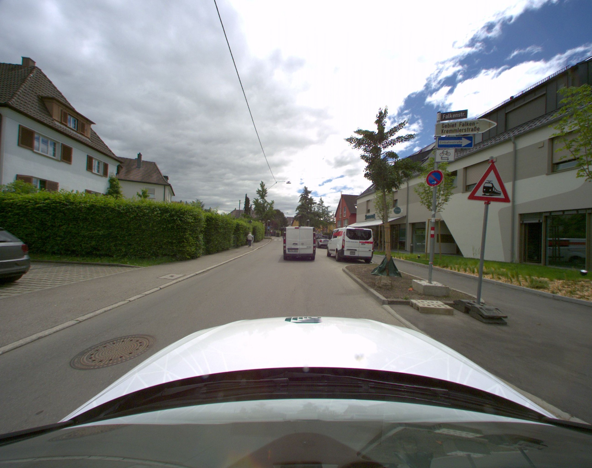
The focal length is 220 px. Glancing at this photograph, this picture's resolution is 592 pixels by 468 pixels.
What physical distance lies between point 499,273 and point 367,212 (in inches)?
910

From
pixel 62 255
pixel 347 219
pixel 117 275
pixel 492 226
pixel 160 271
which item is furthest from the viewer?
pixel 347 219

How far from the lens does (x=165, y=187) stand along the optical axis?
31.7m

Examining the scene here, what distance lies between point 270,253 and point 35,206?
38.8 ft

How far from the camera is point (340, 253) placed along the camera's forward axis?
1217 cm

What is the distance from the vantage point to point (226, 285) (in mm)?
6418

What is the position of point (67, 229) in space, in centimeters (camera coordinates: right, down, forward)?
(-956, -13, 910)

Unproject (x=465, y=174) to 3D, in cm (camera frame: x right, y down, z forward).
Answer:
(1151, -400, 1538)

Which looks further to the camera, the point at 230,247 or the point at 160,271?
the point at 230,247

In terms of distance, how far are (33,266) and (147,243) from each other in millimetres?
4250

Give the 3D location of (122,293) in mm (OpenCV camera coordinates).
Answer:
(-4285, 1449, 5337)

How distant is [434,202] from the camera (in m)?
12.5

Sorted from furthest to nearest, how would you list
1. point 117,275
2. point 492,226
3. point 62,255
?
point 492,226
point 62,255
point 117,275

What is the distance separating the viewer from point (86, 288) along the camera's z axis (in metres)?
5.44

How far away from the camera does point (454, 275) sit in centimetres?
847

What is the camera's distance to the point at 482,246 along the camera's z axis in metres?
13.9

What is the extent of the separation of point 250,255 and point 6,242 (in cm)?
1119

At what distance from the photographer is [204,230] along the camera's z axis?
546 inches

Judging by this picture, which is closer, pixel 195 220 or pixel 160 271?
pixel 160 271

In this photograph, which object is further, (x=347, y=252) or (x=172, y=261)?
(x=347, y=252)

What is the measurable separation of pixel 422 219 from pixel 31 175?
28253 millimetres

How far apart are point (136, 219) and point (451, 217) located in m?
19.4

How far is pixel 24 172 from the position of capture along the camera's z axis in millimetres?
13553
